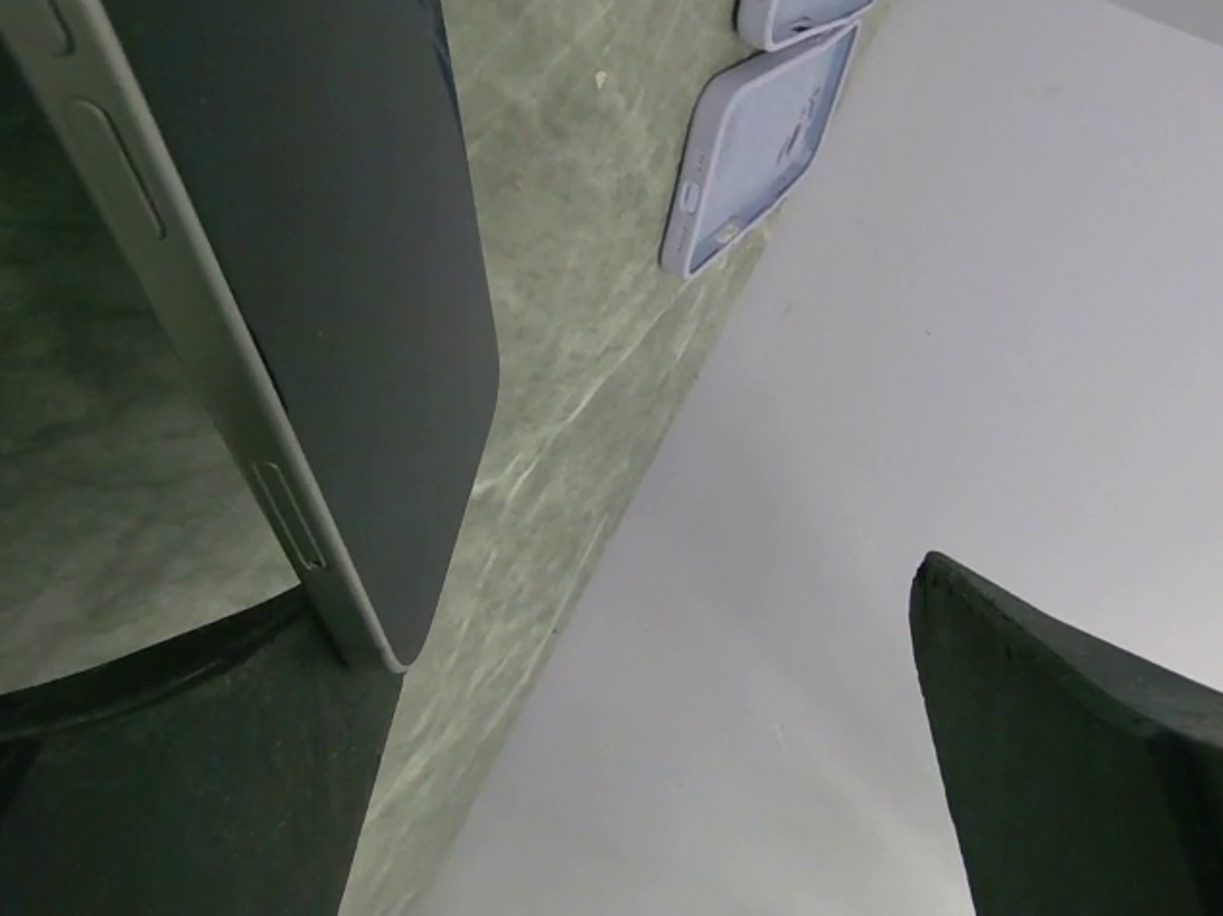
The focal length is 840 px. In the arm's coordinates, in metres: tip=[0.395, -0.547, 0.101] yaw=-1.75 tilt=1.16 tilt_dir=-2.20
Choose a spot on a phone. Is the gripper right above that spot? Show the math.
Phone: at (251, 110)
Where the gripper would land: (310, 379)
Gap right in the picture ≈ 0.006 m (measured parallel to the ground, though from here the point appears left of the landing spot)
Gap up in the picture ≈ 0.091 m
Picture right, in the arm's axes = (cos(yaw), sin(yaw)) = (cos(-1.75), sin(-1.75)) = (-0.178, -0.984)
Picture up, in the arm's axes = (-sin(yaw), cos(yaw)) = (0.984, -0.178)
Move = gap right * picture right + gap up * picture up = 0.006 * (-0.178, -0.984) + 0.091 * (0.984, -0.178) = (0.088, -0.022) m
Target = tip + move = (0.395, -0.547) + (0.088, -0.022) = (0.483, -0.569) m
Distance to move = sqrt(0.088^2 + (-0.022)^2) = 0.091 m
Lined up (within 0.02 m)? 0.091 >= 0.02, so no
